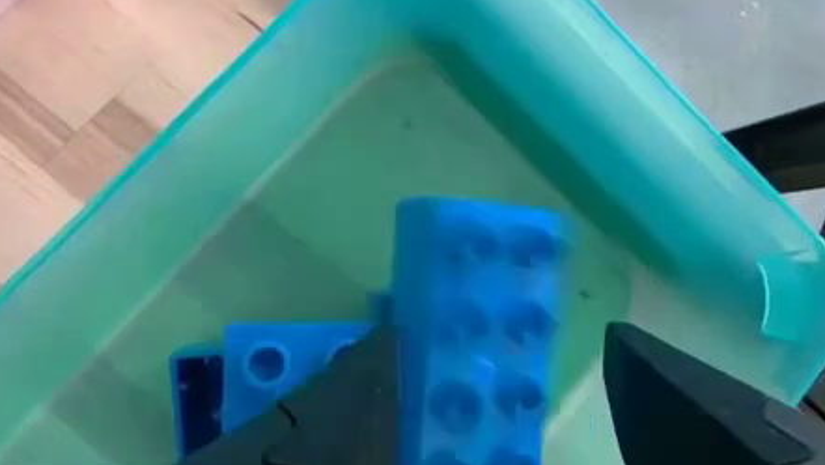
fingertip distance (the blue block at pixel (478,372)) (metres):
0.012
